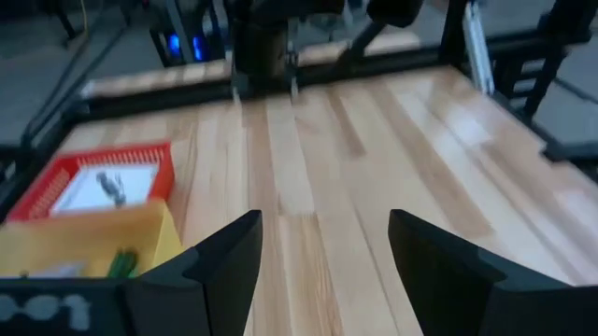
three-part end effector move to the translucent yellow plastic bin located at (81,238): Left by 24.4 cm, down by 12.1 cm and forward by 17.7 cm
